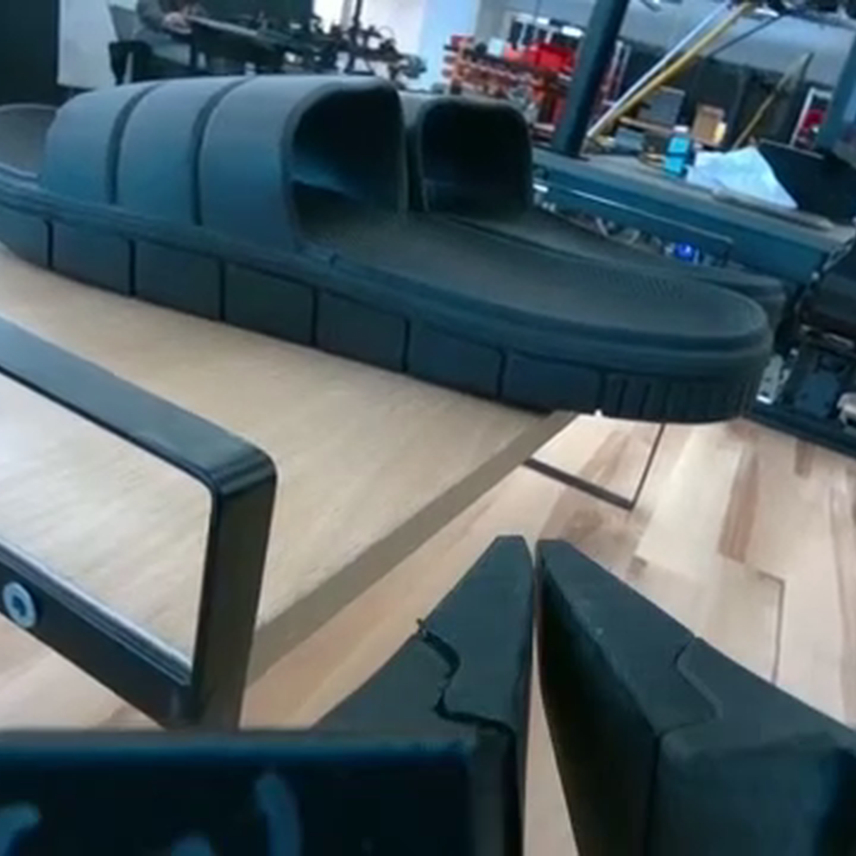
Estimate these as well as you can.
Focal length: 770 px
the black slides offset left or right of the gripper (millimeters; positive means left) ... 45
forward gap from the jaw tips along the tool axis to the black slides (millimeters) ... 185
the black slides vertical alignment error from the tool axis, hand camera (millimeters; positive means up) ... 36
